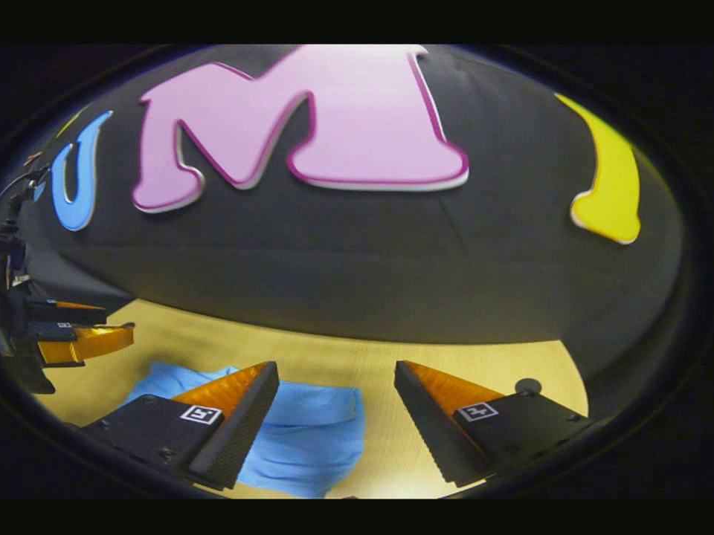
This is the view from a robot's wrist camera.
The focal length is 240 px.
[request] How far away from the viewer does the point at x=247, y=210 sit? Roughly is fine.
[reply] It's 25 centimetres away.
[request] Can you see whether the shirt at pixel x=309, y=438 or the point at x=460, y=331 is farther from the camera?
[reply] The point at x=460, y=331.
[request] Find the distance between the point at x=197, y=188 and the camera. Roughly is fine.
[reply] Somewhere near 23 centimetres.
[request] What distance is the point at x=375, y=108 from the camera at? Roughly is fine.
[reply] 16 centimetres or so.
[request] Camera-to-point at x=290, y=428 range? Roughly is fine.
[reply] It's about 23 centimetres away.
